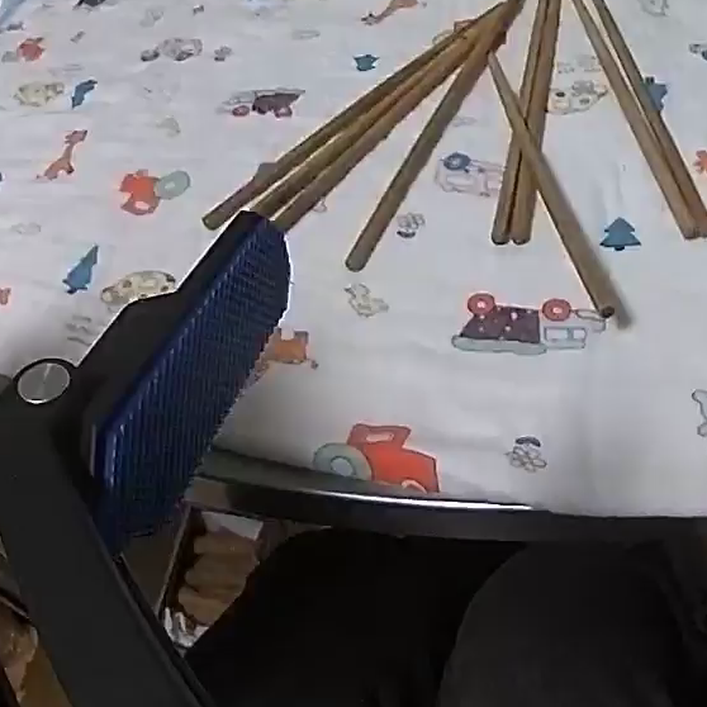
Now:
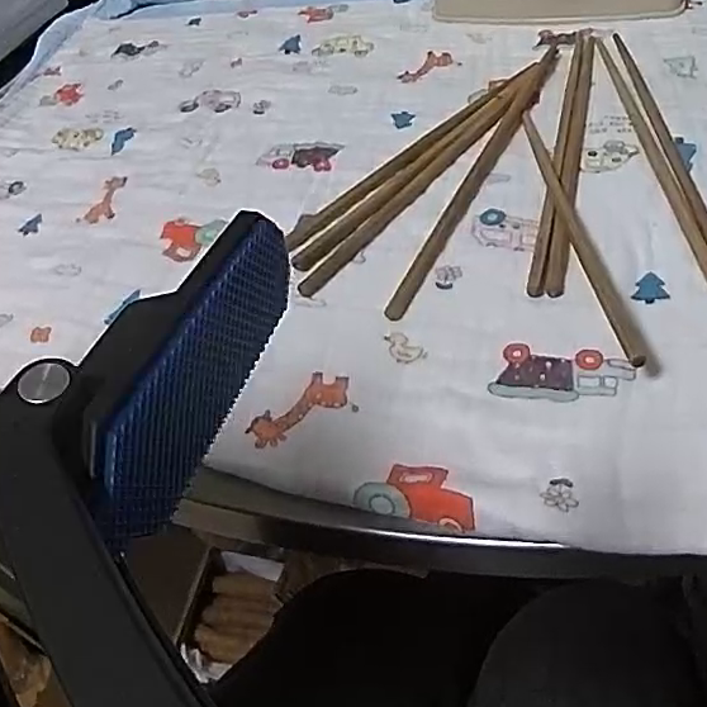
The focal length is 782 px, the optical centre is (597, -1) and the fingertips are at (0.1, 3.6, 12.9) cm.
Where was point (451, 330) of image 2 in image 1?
[414, 280]
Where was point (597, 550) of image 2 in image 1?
[566, 513]
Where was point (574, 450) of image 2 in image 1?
[541, 407]
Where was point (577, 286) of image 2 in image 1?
[544, 233]
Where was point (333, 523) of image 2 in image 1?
[296, 487]
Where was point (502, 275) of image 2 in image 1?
[466, 222]
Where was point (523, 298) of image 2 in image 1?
[488, 246]
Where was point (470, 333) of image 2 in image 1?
[433, 284]
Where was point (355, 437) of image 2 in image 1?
[314, 396]
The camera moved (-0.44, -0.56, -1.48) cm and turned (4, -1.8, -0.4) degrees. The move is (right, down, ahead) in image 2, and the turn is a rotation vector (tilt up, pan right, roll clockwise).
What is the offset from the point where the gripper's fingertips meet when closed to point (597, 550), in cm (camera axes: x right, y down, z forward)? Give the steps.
Match in image 1: (566, 513)
Lens distortion: too large to triangulate
Estimated depth ~ 21.5 cm
Right of the camera ~ 0.0 cm
Down from the camera ~ 18.5 cm
From the fingertips = (right, down, depth) - fingertips = (0.0, 18.5, 21.5) - (0.1, 3.6, 12.9) = (-0.1, 14.9, 8.6) cm
Would the fingertips close on that exact spot? no
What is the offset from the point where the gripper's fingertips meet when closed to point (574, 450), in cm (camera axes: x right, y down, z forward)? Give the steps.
Match in image 1: (541, 407)
Lens distortion: too large to triangulate
Estimated depth ~ 25.3 cm
Right of the camera ~ -0.8 cm
Down from the camera ~ 16.6 cm
From the fingertips = (right, down, depth) - fingertips = (-0.8, 16.6, 25.3) - (0.1, 3.6, 12.9) = (-0.9, 13.0, 12.4) cm
Would the fingertips close on that exact spot? no
